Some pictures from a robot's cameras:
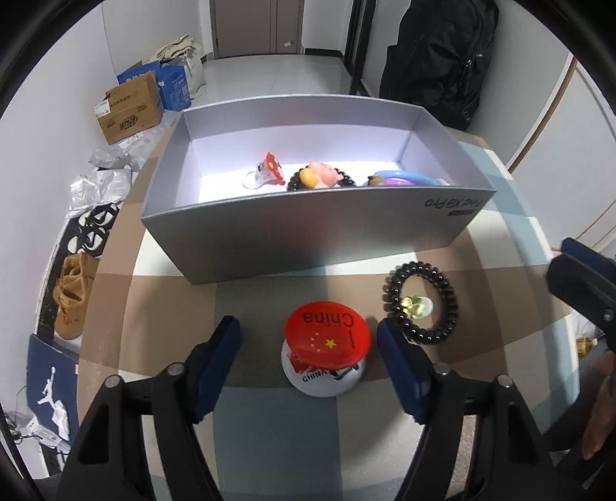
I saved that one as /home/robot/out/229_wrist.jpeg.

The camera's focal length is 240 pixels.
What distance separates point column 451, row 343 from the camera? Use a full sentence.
The camera sees point column 451, row 343 at a depth of 12.1 cm.
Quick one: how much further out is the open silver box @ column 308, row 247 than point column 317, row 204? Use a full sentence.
The depth of the open silver box @ column 308, row 247 exceeds that of point column 317, row 204 by 2.7 cm.
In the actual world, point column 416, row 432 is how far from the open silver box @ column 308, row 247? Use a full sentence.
The vector from point column 416, row 432 to the open silver box @ column 308, row 247 has a length of 11.9 cm.
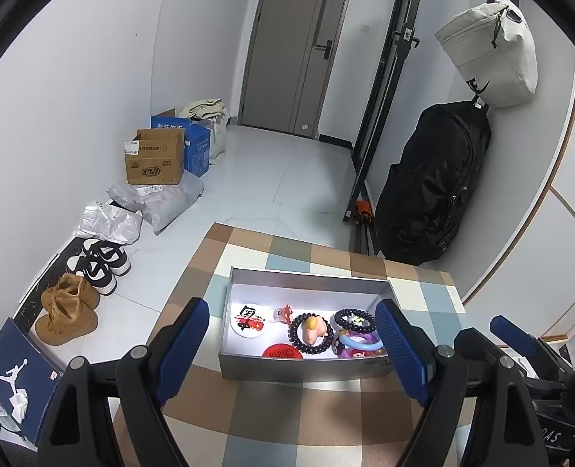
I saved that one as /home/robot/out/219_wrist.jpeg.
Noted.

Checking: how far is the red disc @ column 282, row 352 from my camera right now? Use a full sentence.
The distance between the camera and the red disc @ column 282, row 352 comes out to 22.8 cm.
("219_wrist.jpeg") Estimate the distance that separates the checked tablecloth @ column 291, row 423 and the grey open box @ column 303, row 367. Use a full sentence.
The estimated distance from the grey open box @ column 303, row 367 to the checked tablecloth @ column 291, row 423 is 6.4 cm.
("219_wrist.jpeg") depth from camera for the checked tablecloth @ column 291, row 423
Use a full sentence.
The checked tablecloth @ column 291, row 423 has a depth from the camera of 17.2 cm.
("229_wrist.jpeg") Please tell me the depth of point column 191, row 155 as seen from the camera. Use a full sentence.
The distance between the lens and point column 191, row 155 is 13.9 cm.
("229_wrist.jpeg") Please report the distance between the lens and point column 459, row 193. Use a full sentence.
Along the camera's viewing axis, point column 459, row 193 is 9.9 cm out.
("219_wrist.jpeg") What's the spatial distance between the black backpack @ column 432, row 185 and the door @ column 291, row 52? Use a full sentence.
Taking depth into account, the black backpack @ column 432, row 185 and the door @ column 291, row 52 are 216.9 cm apart.
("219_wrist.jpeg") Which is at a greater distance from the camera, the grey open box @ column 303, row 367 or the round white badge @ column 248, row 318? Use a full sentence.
Between the round white badge @ column 248, row 318 and the grey open box @ column 303, row 367, the one that lies farther from the camera is the round white badge.
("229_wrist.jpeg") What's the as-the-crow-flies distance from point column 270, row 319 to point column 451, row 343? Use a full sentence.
The vector from point column 270, row 319 to point column 451, row 343 has a length of 11.0 cm.
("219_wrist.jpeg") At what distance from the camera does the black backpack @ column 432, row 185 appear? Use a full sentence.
Along the camera's viewing axis, the black backpack @ column 432, row 185 is 44.9 cm out.
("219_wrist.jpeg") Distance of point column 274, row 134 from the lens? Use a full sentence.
Point column 274, row 134 lies at roughly 225.8 cm from the camera.
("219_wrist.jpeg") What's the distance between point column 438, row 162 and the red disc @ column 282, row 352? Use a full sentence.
The real-world distance between point column 438, row 162 and the red disc @ column 282, row 352 is approximately 47.4 cm.
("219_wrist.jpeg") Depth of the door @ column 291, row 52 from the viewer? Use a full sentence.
The door @ column 291, row 52 is at a depth of 184.2 cm.
